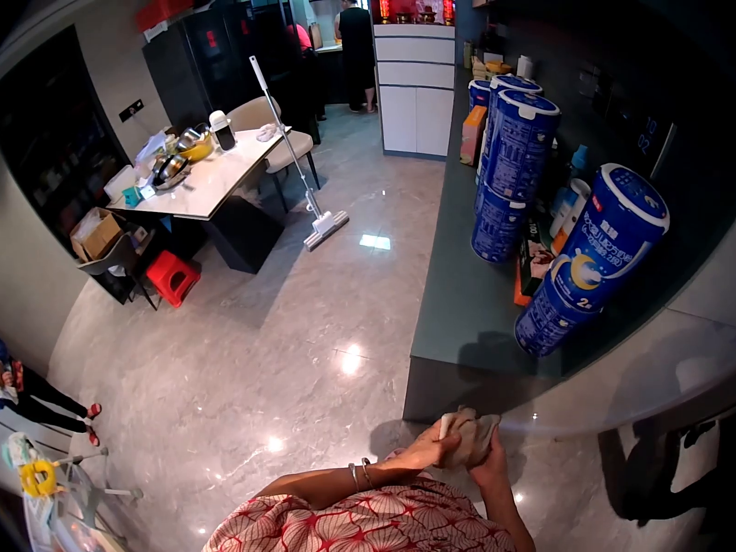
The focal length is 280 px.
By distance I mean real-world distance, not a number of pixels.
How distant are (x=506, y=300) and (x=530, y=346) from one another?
0.11 meters

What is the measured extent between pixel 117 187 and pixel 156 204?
37.0 centimetres

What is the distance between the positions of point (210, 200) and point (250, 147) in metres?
0.43

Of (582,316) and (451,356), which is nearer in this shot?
(582,316)

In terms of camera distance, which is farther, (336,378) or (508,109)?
(336,378)

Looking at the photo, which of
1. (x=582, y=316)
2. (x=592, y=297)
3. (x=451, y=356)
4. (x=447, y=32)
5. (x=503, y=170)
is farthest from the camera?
(x=447, y=32)

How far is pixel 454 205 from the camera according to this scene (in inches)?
25.24

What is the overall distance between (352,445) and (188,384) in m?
1.00

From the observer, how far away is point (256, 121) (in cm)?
188.8

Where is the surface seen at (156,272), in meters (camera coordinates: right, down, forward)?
(-1.439, -0.024, 1.533)

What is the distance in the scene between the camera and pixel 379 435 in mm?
1133

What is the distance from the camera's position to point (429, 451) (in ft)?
1.25

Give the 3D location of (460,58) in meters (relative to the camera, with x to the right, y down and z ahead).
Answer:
(0.619, -1.449, 1.402)

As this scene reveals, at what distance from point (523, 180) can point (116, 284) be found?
2.48 metres

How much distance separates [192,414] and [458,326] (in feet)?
4.93

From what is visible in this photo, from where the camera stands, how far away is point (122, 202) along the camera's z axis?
3.992ft

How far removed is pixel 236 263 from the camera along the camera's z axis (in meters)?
1.83

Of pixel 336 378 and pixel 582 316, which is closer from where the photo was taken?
pixel 582 316

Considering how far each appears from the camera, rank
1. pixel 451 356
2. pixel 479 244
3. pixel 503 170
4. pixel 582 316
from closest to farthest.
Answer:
pixel 582 316 < pixel 503 170 < pixel 451 356 < pixel 479 244

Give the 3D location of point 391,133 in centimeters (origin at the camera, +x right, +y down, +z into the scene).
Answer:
(19.7, -120.4, 218.2)

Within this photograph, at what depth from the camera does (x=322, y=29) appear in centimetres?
235.2

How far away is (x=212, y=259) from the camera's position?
1.88 m

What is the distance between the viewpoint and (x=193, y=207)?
109.9 centimetres
